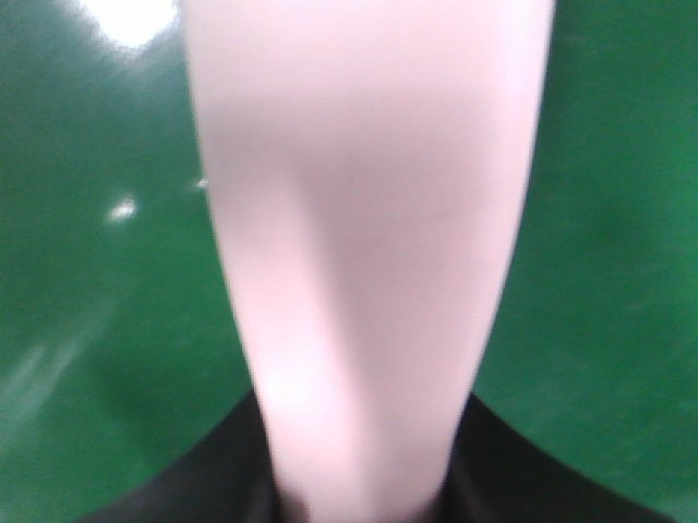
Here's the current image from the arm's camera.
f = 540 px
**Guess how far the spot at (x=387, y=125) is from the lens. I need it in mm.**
Around 70 mm

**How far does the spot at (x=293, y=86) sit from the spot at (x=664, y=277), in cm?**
Around 11 cm

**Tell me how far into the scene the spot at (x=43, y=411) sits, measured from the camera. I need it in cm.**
Around 15 cm

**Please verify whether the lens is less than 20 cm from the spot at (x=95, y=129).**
Yes

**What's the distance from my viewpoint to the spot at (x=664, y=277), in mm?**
Around 139 mm

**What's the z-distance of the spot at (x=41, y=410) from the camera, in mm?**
Around 147 mm

